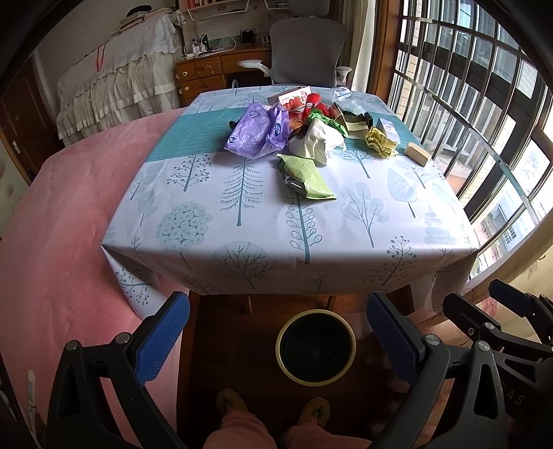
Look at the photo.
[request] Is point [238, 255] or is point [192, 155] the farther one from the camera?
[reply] I'd go with point [192, 155].
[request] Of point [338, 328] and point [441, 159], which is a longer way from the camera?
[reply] Point [441, 159] is further.
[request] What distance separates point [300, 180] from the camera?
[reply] Around 27.9 cm.
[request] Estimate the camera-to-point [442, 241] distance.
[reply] 25.5 cm.
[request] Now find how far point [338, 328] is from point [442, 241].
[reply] Roughly 46.1 cm in a straight line.
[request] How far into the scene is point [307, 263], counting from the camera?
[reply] 26.5 cm.
